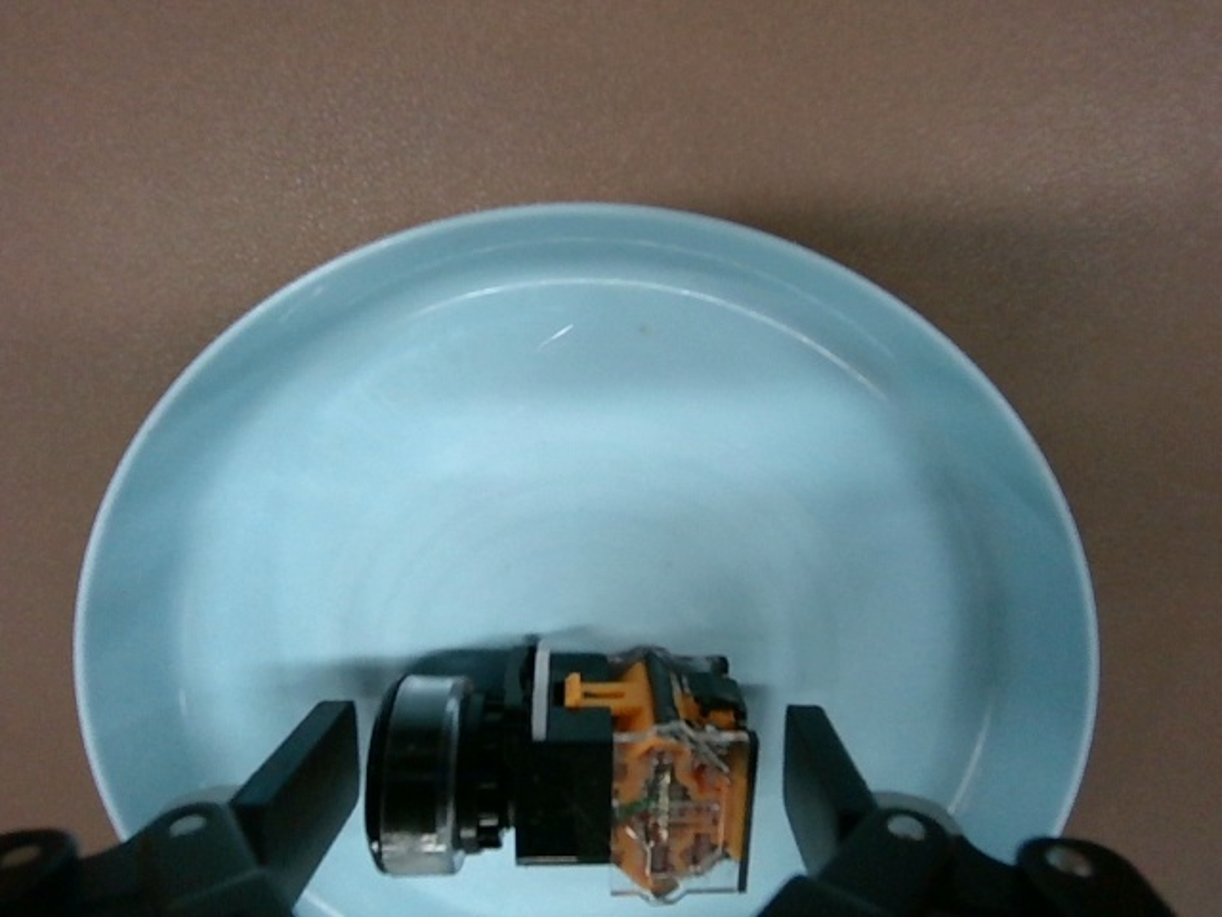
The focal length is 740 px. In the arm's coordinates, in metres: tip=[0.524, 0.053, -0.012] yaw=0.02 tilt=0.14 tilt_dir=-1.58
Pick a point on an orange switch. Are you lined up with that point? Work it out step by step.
Orange switch: at (632, 784)
Going straight down, the gripper lands at: (570, 746)
Gap right in the image ~ 0.013 m
Gap up in the image ~ 0.016 m, after correcting for the viewing angle (in raw pixels, the point is below the landing spot)
Image right, in the arm's axes = (cos(yaw), sin(yaw)) = (cos(0.02), sin(0.02)) = (1.000, 0.020)
Image up, in the arm's axes = (-sin(yaw), cos(yaw)) = (-0.020, 1.000)
Move = gap right * image right + gap up * image up = 0.013 * (1.000, 0.020) + 0.016 * (-0.020, 1.000) = (0.013, 0.016) m
Goal = tip + move = (0.524, 0.053) + (0.013, 0.016) = (0.537, 0.069) m
Distance to move = sqrt(0.013**2 + 0.016**2) = 0.021 m
Lined up (within 0.02 m)? 0.021 >= 0.02, so no
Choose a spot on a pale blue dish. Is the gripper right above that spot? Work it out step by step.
Pale blue dish: at (573, 438)
Going straight down, the gripper lands at: (570, 746)
Gap right in the image ~ 0.003 m
Gap up in the image ~ 0.071 m
Image right, in the arm's axes = (cos(yaw), sin(yaw)) = (cos(0.02), sin(0.02)) = (1.000, 0.020)
Image up, in the arm's axes = (-sin(yaw), cos(yaw)) = (-0.020, 1.000)
Move = gap right * image right + gap up * image up = 0.003 * (1.000, 0.020) + 0.071 * (-0.020, 1.000) = (0.002, 0.071) m
Goal = tip + move = (0.524, 0.053) + (0.002, 0.071) = (0.526, 0.124) m
Distance to move = sqrt(0.002**2 + 0.071**2) = 0.071 m
Lined up (within 0.02 m)? 0.071 >= 0.02, so no
